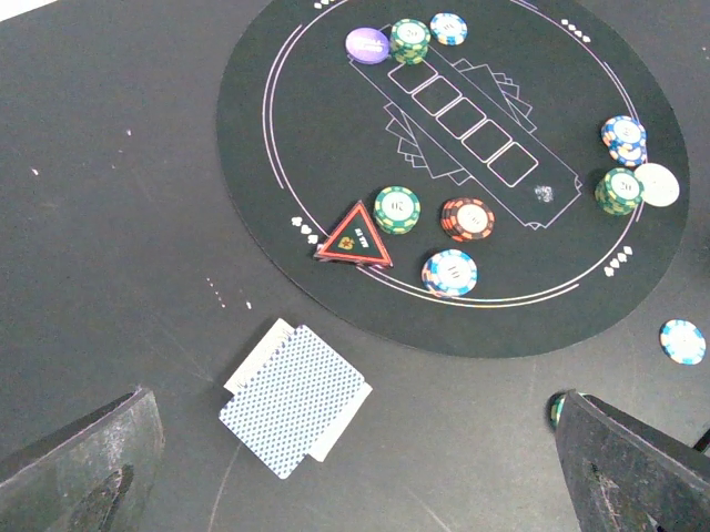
distance camera the cards near (x=294, y=397) -> The camera is 30.3 centimeters from the cards near (x=294, y=397).
how far away is the point at (x=185, y=39) from the camera in this shot -> 44.2 centimeters, roughly.
Could you check if the point at (x=571, y=210) is closer to the camera than 30 centimeters? -> No
Tell me how far it is between the point at (x=571, y=210) and the cards near (x=294, y=397). -> Straight line: 31.3 centimeters.
What's the spatial distance between the point at (x=212, y=142) and the point at (x=438, y=49)? -> About 26.3 centimeters, straight-line.
What distance is the point at (x=438, y=49) from the camera at? -> That's 47.1 centimeters.
Which is farther out, the point at (x=212, y=142) or the point at (x=455, y=20)? -> The point at (x=455, y=20) lies farther out.
